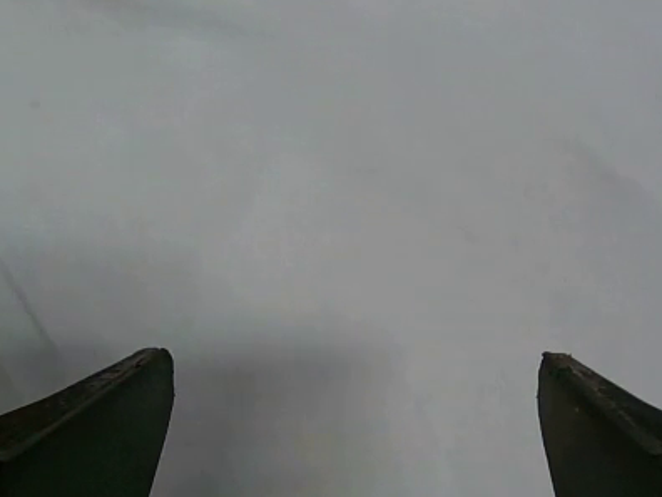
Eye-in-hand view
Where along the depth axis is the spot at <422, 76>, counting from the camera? From the viewpoint of this photo, the spot at <422, 76> is 248 millimeters away.
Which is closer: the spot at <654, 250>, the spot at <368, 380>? Depth-wise, of the spot at <654, 250> and the spot at <368, 380>, the nearer is the spot at <368, 380>.
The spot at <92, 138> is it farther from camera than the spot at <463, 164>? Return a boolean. false
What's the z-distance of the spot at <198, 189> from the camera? Measured from the camera, the spot at <198, 189> is 221 millimeters away.
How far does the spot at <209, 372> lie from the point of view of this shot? The spot at <209, 372> lies at roughly 228 millimeters from the camera.
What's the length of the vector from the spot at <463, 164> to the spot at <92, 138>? The spot at <92, 138> lies at a distance from the spot at <463, 164> of about 135 millimeters.
